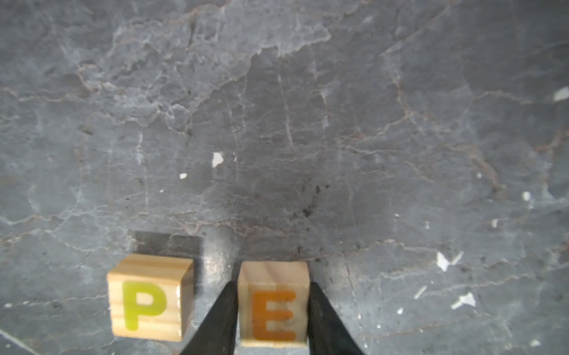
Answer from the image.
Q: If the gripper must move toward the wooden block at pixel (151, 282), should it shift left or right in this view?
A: Left
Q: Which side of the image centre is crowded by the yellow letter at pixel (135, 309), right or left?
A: Left
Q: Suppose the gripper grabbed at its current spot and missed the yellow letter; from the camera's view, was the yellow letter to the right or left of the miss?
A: Left
